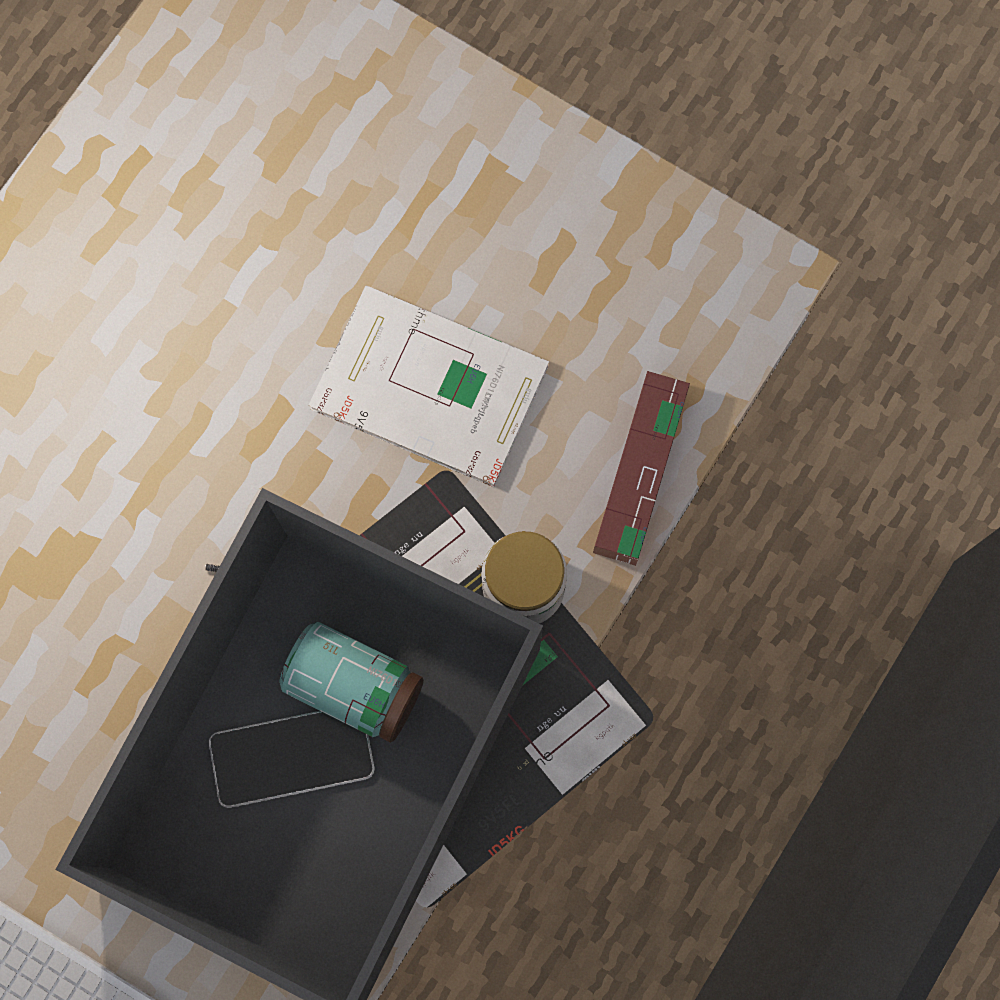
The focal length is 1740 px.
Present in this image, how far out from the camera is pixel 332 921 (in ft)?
5.694

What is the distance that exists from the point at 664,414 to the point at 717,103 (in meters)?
1.117

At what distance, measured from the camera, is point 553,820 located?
2.526 m

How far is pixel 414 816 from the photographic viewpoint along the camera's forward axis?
1.758 meters

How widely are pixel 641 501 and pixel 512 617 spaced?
23.7 centimetres

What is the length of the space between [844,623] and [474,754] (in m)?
1.121

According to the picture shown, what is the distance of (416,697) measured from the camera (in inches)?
69.15

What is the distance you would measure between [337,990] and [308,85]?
3.201 ft

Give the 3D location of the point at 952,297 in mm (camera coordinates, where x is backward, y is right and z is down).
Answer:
(-2702, 705, -315)

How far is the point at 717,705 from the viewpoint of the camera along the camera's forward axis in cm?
256.2

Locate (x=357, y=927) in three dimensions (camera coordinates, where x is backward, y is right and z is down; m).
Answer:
(-1.734, -0.142, 0.427)

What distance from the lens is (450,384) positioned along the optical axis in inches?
72.69

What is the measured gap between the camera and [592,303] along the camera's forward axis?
1.883 m

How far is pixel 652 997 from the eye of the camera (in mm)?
2470

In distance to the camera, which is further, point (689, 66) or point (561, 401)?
point (689, 66)

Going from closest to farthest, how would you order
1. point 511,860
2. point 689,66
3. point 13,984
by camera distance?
point 13,984, point 511,860, point 689,66

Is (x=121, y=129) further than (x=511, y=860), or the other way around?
(x=511, y=860)

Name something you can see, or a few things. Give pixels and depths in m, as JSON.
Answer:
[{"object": "box", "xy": [641, 468], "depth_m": 1.804}, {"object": "jar", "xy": [525, 575], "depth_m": 1.717}]
